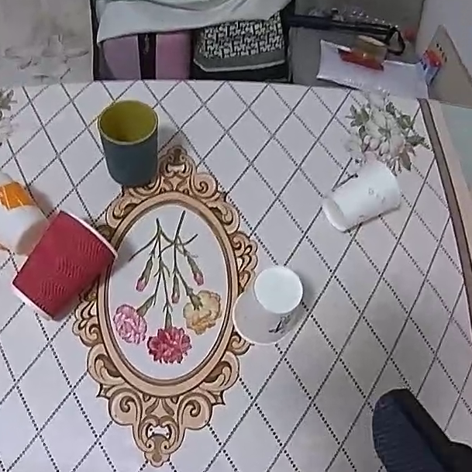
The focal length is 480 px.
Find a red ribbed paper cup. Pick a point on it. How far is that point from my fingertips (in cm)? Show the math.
Where the fingertips would meet: pixel (178, 376), depth: about 13.1 cm
Red ribbed paper cup: pixel (69, 257), depth: about 51.5 cm
Forward = object depth - fingertip depth = 51.5 - 13.1 = 38.4 cm
Right of the fingertips: about -12.1 cm
Down from the fingertips: about -2.9 cm
Straight-line distance = sqrt(forward^2 + right^2 + down^2) = sqrt(38.4^2 + (-12.1)^2 + (-2.9)^2) = 40.4 cm
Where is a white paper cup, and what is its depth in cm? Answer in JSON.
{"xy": [370, 191], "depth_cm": 57.0}
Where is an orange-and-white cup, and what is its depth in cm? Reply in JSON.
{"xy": [13, 222], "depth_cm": 54.4}
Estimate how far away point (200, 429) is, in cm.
50.6
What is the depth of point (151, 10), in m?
1.13
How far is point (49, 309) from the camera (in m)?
0.52
